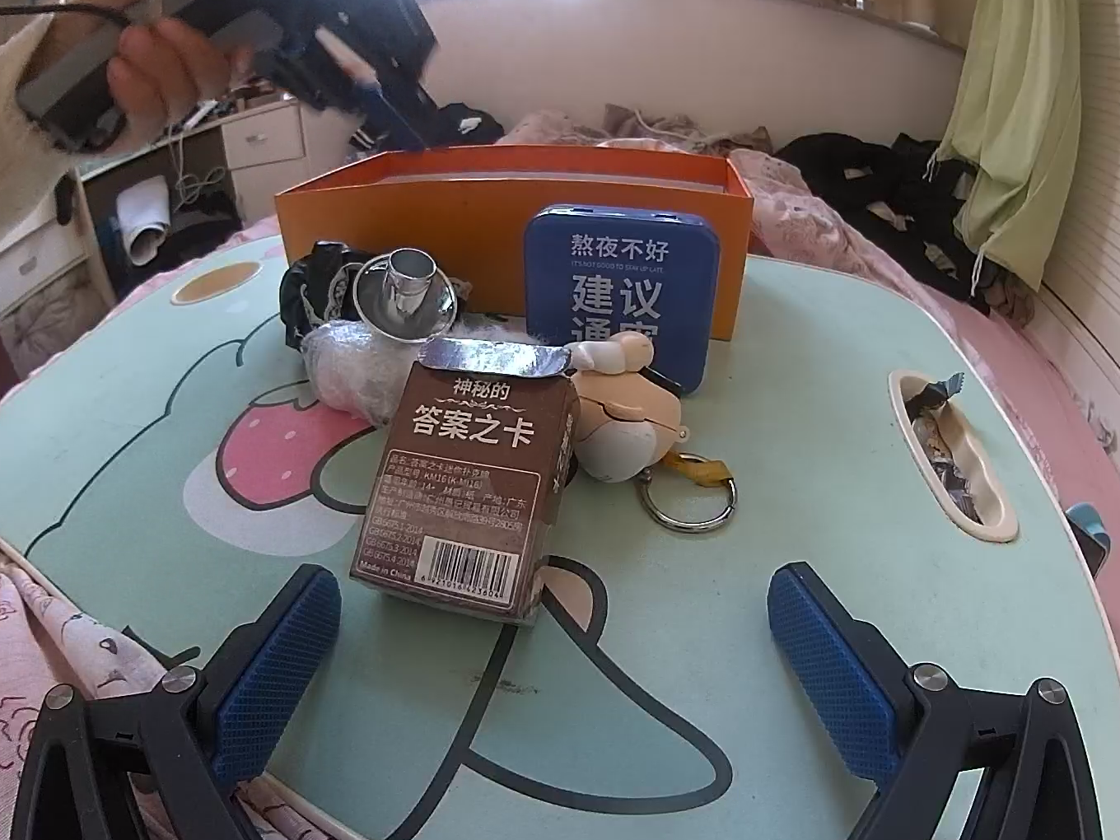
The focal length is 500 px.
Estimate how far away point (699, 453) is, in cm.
16.7
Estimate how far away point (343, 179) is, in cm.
27.4
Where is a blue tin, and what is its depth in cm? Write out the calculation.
Location: (621, 293)
Opposite edges: (523, 289), (714, 307)
Apparent size = sqrt((714 - 523)^2 + (307 - 289)^2) = 192 px
True size: about 6.9 cm
Distance = focal length * true size / apparent size = 500 * 6.9 / 192 = 18.0 cm
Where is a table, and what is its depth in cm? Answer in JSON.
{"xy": [843, 441], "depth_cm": 16.5}
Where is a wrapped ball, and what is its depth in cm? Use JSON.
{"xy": [349, 367], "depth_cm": 16.7}
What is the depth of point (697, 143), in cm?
100.4
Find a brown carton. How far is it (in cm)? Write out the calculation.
Location: (473, 491)
Opposite edges: (380, 461), (559, 505)
Apparent size = sqrt((559 - 380)^2 + (505 - 461)^2) = 184 px
True size: about 4.5 cm
Distance = focal length * true size / apparent size = 500 * 4.5 / 184 = 12.2 cm
